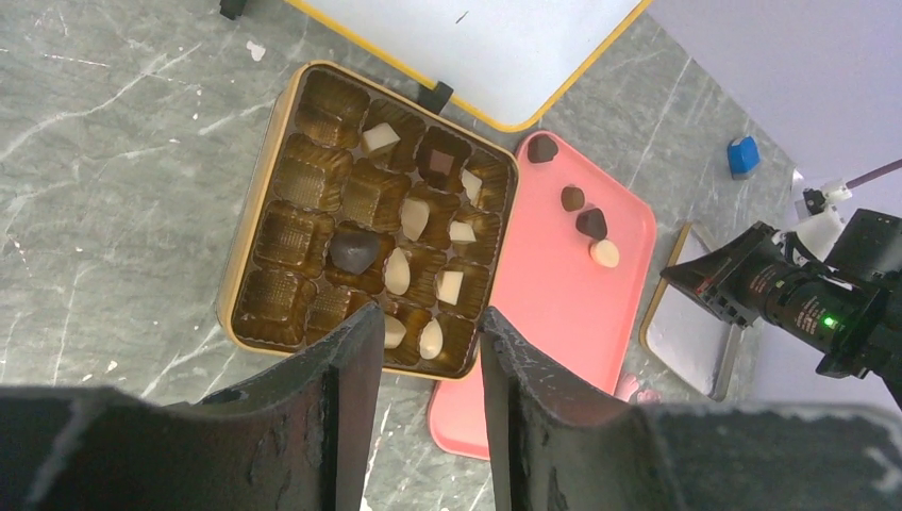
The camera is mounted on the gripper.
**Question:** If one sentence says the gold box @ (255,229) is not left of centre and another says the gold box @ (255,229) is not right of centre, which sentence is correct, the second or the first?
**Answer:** the second

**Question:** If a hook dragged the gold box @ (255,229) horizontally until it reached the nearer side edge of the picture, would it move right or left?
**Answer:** left

